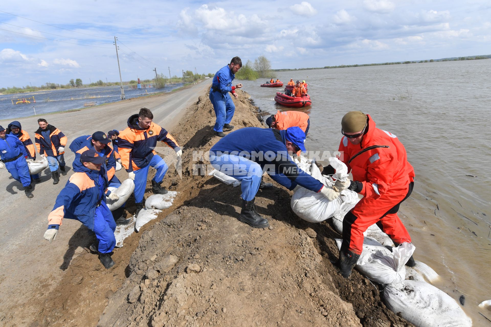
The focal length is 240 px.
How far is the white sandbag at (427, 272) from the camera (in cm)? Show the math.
Edges: (415, 260), (437, 279)
Real size ≈ 37.0 cm
Apparent size = √((437 − 415)² + (279 − 260)²) = 29 px
Depth = focal length × real size ÷ apparent size = 240 × 37.0 ÷ 29 = 306.2 cm
